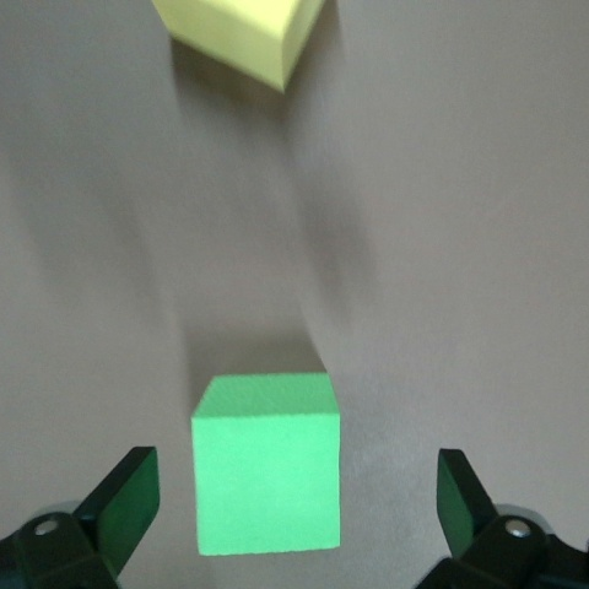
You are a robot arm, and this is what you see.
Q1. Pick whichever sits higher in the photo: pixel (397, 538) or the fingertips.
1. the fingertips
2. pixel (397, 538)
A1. 1

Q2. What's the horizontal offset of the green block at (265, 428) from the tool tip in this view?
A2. Left 1.4 cm.

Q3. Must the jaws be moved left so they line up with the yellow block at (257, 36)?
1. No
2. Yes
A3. 2

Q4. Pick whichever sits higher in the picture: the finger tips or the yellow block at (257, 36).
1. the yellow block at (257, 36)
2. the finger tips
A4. 1

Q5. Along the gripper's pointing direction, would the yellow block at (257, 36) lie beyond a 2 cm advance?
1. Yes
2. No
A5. 1

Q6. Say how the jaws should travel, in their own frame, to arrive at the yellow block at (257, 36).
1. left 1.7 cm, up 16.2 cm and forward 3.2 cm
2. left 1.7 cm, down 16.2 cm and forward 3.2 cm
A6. 1

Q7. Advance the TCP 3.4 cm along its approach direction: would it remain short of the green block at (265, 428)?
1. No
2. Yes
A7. 1

